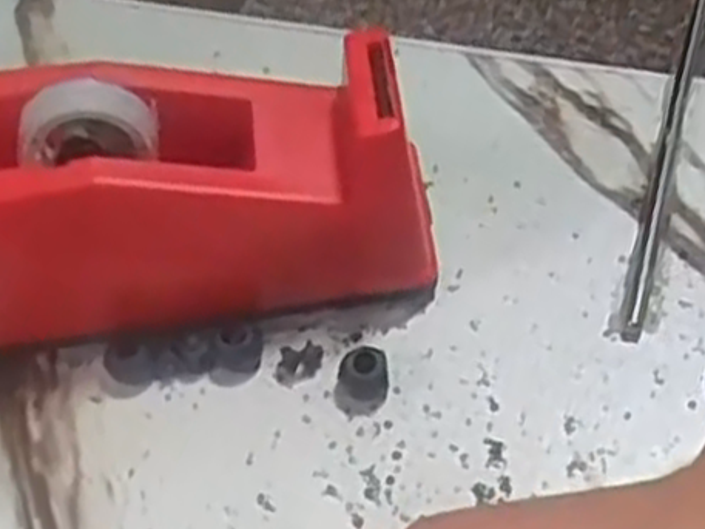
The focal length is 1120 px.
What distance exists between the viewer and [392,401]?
32.9cm

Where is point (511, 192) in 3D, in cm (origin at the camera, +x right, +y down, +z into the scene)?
(5.3, -2.4, 37.3)

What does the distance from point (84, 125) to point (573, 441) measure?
0.16m

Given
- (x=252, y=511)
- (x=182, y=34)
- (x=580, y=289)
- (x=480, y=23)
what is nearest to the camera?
(x=252, y=511)

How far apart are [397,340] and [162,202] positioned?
0.271ft

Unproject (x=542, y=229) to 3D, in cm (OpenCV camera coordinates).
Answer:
(6.1, -1.1, 36.2)

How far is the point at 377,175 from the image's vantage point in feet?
1.02

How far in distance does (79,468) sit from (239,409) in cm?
4.9

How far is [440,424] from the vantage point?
1.061ft

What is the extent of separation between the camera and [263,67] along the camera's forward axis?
1.394 feet

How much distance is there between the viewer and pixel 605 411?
12.58 inches

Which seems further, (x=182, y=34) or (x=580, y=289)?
(x=182, y=34)

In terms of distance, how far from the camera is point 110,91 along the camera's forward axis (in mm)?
312

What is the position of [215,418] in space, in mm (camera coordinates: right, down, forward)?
(-40, 45, 332)

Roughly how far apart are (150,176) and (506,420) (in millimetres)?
122

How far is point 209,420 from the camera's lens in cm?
33.2

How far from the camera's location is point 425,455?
31.8 cm

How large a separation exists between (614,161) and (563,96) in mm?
34

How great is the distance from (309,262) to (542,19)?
115.4 centimetres

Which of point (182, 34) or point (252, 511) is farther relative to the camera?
point (182, 34)

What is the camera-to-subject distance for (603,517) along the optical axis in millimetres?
201

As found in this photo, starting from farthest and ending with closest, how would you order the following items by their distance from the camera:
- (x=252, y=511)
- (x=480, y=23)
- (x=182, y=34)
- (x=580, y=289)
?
(x=480, y=23) > (x=182, y=34) > (x=580, y=289) > (x=252, y=511)

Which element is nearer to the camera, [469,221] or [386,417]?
[386,417]
